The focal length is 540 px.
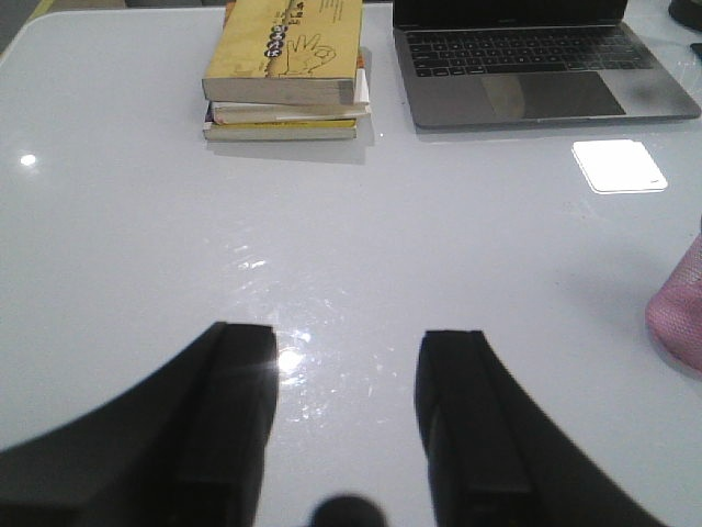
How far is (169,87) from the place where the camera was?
612 mm

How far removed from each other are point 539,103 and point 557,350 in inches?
11.70

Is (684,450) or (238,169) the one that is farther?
(238,169)

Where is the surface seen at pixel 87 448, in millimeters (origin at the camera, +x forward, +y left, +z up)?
(68, 33, -26)

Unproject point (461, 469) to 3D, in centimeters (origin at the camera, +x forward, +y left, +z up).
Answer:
(7.5, -1.5, -3.2)

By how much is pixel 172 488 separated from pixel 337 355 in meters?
0.31

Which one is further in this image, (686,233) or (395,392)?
(686,233)

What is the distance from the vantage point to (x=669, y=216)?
1.556ft

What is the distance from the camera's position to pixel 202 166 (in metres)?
0.52

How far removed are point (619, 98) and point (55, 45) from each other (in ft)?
2.19

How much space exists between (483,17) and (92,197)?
51.0 centimetres

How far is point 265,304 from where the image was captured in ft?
1.34

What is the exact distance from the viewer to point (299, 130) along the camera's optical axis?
537mm

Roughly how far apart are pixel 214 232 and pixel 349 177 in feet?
0.45

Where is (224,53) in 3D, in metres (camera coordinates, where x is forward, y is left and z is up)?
(0.538, 0.127, 0.185)

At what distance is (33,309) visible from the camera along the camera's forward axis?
407 mm

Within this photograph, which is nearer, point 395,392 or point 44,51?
point 395,392

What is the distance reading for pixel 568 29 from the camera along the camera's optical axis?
0.69 m

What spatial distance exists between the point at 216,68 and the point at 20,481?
1.655 ft

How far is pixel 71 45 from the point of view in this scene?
0.67 meters

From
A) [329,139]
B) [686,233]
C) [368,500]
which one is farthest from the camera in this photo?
[329,139]

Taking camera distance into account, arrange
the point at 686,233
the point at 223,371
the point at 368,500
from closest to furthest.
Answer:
the point at 223,371 → the point at 368,500 → the point at 686,233

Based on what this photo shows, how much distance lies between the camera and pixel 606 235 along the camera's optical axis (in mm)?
459
